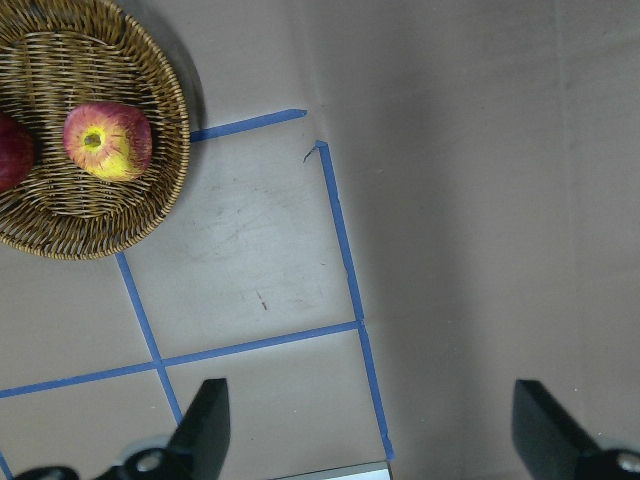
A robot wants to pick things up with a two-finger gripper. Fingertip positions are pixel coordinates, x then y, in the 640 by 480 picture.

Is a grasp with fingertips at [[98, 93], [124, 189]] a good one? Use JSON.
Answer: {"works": true}

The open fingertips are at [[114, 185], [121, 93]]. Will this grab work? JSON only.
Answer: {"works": true}

